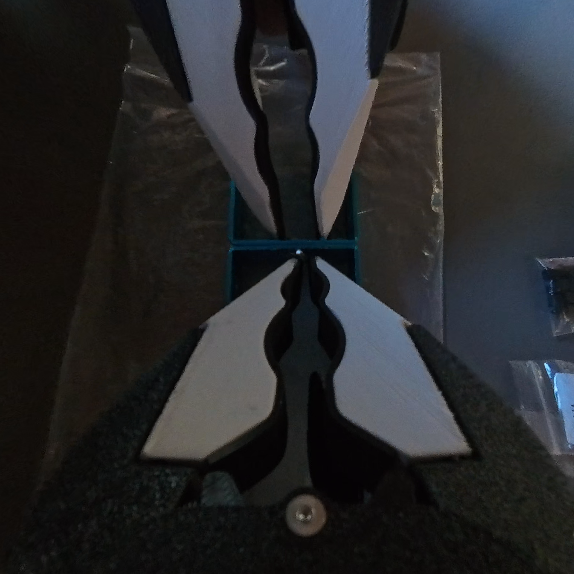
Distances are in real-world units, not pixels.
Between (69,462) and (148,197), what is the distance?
0.146 m

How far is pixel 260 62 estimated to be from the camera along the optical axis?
0.659 feet

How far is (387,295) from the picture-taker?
16.6cm

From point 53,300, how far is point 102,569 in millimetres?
157

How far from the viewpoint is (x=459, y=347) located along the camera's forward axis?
0.518 feet

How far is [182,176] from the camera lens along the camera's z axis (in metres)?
0.187

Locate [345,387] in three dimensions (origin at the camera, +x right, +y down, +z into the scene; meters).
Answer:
(0.014, 0.023, 0.076)

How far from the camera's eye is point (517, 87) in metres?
0.189

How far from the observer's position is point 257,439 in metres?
0.067

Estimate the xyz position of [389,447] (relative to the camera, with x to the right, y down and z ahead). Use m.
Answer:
(0.020, 0.030, 0.063)

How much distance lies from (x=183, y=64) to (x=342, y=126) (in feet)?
0.191

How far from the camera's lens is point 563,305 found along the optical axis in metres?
0.158

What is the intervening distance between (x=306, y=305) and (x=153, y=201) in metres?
0.096

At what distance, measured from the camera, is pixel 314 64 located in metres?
0.120

